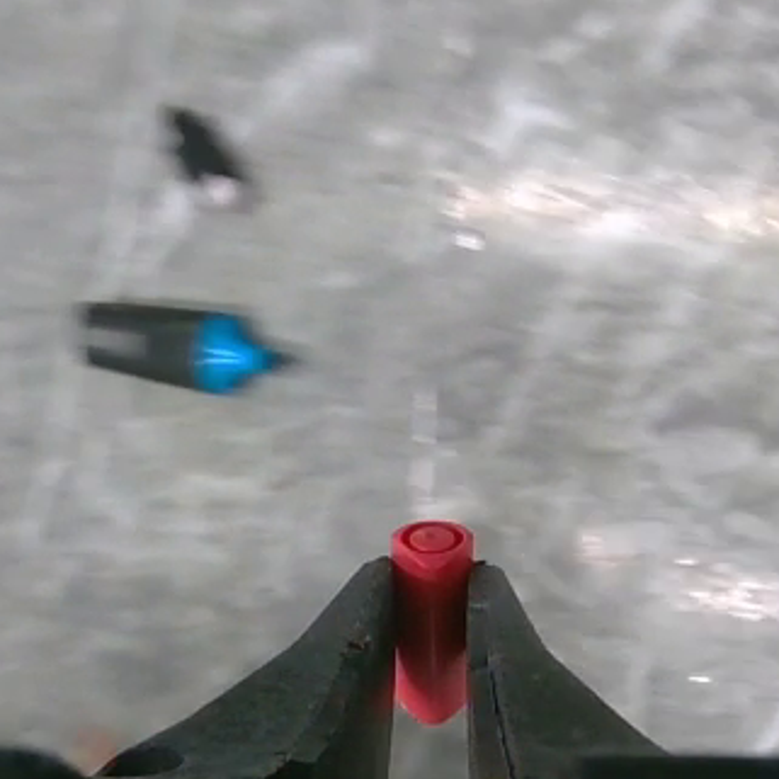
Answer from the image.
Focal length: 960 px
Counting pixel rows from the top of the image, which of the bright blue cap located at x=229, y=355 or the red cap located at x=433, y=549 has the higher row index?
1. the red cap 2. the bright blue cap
1
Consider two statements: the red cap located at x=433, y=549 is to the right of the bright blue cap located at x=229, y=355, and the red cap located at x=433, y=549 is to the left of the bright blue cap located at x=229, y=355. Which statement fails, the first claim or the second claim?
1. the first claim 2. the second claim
2
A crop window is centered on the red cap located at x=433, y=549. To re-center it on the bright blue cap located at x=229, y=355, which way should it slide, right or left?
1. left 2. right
1
